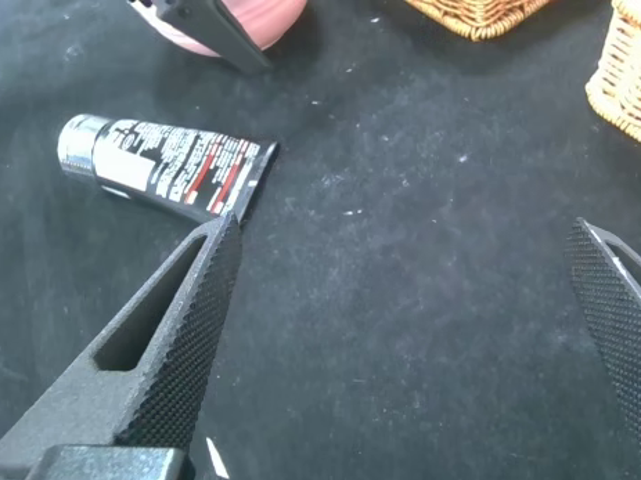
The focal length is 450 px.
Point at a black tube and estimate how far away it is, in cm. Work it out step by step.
Position in the image: (165, 159)
Edges: (56, 147), (253, 186)
Span in the image = sqrt((253 - 56)^2 + (186 - 147)^2) = 201 px
True span: about 12.8 cm
Depth = focal length * true span / span in the image = 450 * 12.8 / 201 = 28.7 cm
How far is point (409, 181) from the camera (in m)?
0.270
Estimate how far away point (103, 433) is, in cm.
7.1
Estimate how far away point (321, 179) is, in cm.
28.6
